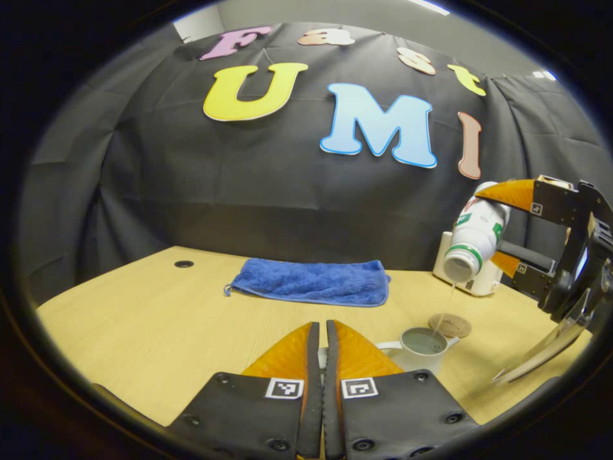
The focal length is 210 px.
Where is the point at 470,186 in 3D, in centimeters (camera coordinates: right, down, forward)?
(65.6, -20.9, 61.7)

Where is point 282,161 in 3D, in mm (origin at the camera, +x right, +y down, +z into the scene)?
(-79, -244, 620)

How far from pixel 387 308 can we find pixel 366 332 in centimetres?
11.9

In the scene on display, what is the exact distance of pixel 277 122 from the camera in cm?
59.5

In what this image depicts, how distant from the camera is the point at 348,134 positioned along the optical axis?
59.9 centimetres

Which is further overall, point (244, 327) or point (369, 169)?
point (369, 169)

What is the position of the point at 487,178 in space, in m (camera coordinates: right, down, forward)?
(0.791, -0.270, 0.616)

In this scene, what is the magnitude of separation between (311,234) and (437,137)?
63.6 centimetres

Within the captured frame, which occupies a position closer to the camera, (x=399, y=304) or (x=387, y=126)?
(x=399, y=304)

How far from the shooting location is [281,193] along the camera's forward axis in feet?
2.097

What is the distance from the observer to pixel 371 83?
56.5 centimetres

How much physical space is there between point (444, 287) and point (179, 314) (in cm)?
69.7

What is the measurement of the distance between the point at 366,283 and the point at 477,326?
0.299 meters

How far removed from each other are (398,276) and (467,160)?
2.014ft

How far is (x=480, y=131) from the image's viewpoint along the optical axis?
57.1 cm

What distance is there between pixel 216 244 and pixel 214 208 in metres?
0.143

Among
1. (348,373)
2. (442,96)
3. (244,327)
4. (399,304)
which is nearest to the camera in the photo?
(348,373)

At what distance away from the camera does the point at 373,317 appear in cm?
36.0

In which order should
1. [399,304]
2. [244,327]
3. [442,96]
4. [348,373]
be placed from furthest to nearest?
[442,96] > [399,304] > [244,327] > [348,373]

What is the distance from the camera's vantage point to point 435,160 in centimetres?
59.2

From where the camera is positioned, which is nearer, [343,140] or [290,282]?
[290,282]

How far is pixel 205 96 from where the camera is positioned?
1.778 ft

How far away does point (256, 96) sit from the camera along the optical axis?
55.3 centimetres
